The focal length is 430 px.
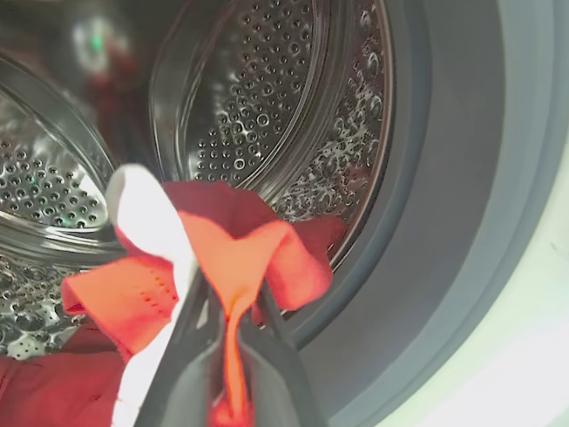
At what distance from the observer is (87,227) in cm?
43.8

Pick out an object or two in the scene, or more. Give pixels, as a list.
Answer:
- clothes (50, 416)

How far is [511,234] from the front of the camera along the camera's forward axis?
0.148m

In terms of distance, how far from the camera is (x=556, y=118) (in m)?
0.128

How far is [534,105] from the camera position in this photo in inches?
4.85
